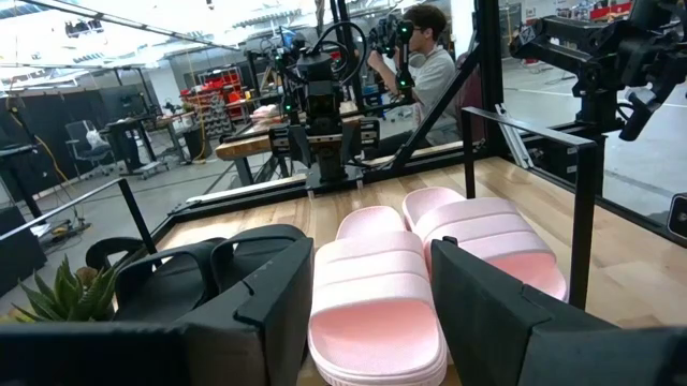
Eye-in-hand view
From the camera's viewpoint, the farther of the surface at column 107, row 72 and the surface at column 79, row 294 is the surface at column 107, row 72.
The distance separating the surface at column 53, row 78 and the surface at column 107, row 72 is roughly 0.59 m.
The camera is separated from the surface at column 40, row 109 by 4.07 m.
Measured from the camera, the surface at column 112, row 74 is 4.60 m away.
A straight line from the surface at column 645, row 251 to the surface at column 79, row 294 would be 0.59 m long.
